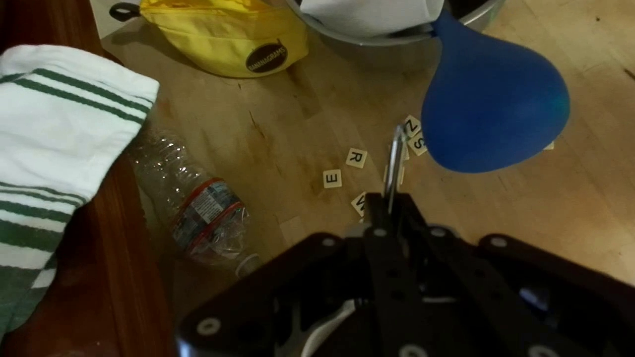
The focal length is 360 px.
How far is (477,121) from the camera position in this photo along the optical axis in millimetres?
214

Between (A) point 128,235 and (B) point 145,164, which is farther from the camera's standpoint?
(B) point 145,164

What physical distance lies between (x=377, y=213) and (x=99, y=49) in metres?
0.318

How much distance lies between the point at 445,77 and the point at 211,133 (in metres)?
0.291

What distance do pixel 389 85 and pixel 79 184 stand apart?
0.967 ft

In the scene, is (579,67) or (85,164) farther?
(579,67)

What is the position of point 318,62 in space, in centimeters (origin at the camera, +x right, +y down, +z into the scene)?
(-0.2, -13.5, 41.5)

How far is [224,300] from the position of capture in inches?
3.67

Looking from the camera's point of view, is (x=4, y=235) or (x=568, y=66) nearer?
(x=4, y=235)

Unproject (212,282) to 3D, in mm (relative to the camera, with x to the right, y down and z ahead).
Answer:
(-113, 109, 383)

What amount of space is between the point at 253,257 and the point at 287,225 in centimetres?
5.1

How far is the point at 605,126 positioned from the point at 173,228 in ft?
1.369

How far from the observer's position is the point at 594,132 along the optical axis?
12.88 inches

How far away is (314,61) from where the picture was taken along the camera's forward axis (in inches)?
16.40

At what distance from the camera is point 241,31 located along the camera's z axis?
1.287ft

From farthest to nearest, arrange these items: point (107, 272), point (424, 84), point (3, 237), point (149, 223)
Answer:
point (149, 223) → point (424, 84) → point (107, 272) → point (3, 237)

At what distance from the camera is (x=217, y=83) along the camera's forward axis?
445 mm

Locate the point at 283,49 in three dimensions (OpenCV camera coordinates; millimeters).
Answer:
(-39, -140, 391)

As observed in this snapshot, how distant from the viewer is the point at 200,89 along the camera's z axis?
1.470 ft

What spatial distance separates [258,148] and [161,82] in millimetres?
170

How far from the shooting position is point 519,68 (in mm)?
204

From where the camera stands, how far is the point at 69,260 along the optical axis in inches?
9.72

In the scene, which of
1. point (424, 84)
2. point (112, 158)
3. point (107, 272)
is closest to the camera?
point (107, 272)
